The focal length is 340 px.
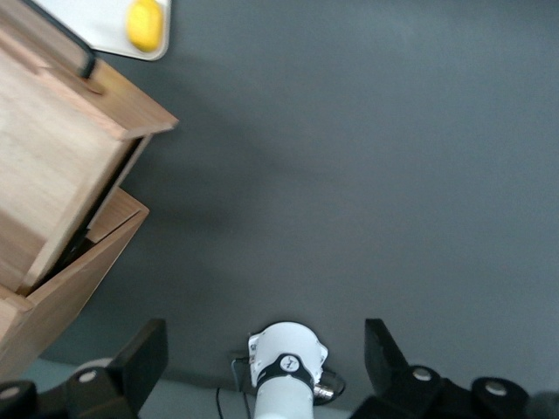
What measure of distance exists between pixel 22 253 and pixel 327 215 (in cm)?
50.0

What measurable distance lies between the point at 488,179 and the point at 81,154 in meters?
0.68

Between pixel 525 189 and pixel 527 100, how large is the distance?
171 millimetres

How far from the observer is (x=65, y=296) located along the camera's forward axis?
52.0 cm

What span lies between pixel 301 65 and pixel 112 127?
1.238 ft

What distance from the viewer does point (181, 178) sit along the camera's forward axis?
2.206 ft

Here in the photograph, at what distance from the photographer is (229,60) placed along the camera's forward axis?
0.59 metres

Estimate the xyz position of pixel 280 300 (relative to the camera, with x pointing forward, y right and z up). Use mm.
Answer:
(772, -6, -208)

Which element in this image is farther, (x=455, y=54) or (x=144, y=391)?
(x=455, y=54)

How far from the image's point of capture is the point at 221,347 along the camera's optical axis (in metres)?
0.83

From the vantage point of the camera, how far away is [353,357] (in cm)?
82.5

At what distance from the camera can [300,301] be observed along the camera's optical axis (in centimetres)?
76.9

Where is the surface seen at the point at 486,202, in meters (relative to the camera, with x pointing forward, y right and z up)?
(0.664, 0.404, 0.014)

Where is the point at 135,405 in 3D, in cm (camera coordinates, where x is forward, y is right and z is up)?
(11.5, -5.1, -6.7)

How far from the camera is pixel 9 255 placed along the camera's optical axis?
41.5cm

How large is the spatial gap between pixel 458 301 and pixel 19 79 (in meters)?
0.86

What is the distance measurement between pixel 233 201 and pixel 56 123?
13.69 inches

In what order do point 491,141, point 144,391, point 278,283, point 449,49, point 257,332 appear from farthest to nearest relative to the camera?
point 257,332
point 278,283
point 491,141
point 449,49
point 144,391

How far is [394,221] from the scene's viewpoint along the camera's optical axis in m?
0.69

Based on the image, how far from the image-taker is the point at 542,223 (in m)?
0.67

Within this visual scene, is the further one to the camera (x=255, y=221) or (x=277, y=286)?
(x=277, y=286)

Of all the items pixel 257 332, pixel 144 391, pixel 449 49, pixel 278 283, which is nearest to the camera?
pixel 144 391

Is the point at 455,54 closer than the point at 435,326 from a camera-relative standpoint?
Yes
